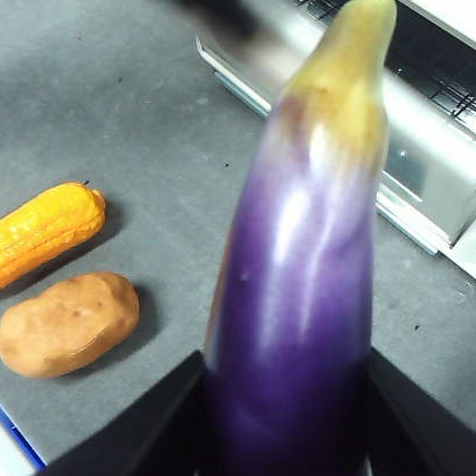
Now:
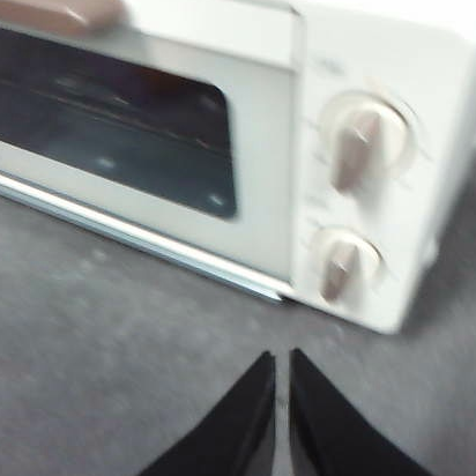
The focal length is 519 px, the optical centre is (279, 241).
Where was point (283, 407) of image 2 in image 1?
[416, 330]
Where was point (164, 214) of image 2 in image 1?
hidden
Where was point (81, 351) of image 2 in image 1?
hidden
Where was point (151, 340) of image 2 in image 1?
hidden
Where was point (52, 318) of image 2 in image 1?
hidden
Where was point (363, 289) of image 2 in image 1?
out of view
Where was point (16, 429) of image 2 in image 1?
hidden
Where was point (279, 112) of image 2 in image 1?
out of view
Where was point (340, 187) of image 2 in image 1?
out of view
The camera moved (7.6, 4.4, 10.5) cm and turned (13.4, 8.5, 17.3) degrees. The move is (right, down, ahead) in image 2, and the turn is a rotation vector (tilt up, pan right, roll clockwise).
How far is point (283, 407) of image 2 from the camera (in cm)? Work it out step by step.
Match in image 1: (416, 330)
Lens distortion: small
Corrected for the turn = (416, 330) rotated by (-13.4, -8.5, -17.3) degrees = (382, 420)
Disparity in x = 382 − 283 = 99 px
Pixels from centre = 382 − 279 = 103 px
Depth = (focal length × move right − pixels from centre × move ahead) ÷ disparity = (519 × 7.6 − 103 × 10.5) ÷ 99 = (3944.4 − 1081.5) ÷ 99 = 2862.9 ÷ 99 = 28.9 cm
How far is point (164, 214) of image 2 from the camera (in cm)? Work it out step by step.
Match in image 1: hidden, so can't triangulate
Depth ≈ 31.9 cm
